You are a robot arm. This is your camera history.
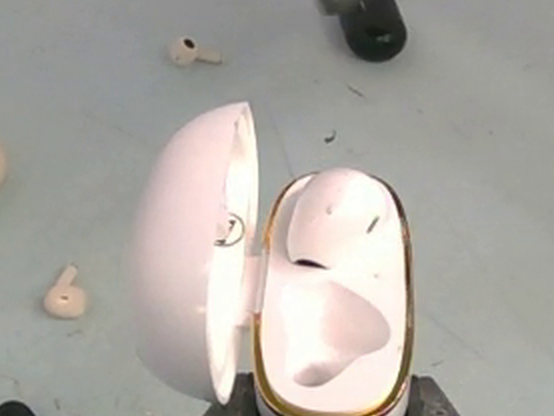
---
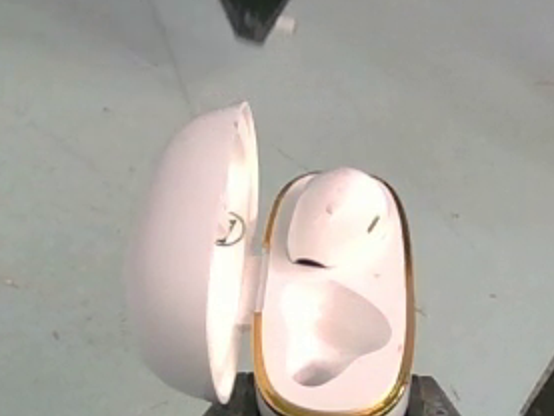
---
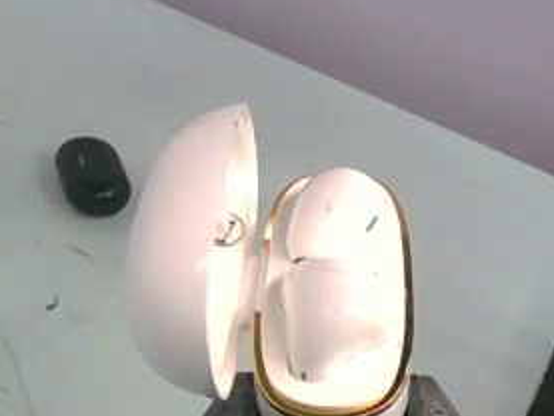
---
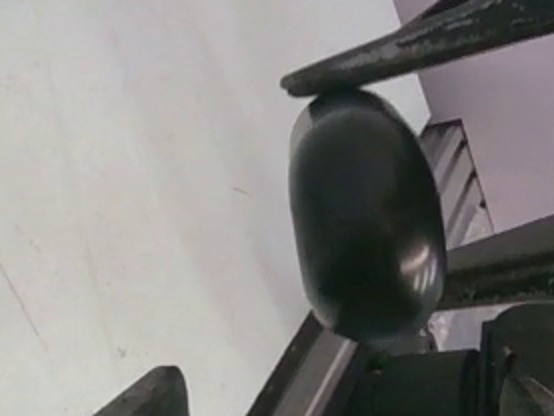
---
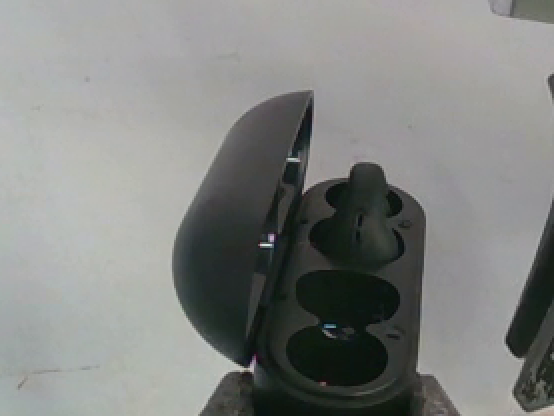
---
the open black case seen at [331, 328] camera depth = 0.127 m
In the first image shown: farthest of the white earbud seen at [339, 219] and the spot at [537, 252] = The spot at [537, 252]
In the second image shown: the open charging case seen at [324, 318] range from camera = 0.123 m
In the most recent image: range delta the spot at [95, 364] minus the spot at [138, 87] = -0.147 m
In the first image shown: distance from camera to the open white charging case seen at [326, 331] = 0.122 m
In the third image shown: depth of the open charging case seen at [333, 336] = 0.114 m
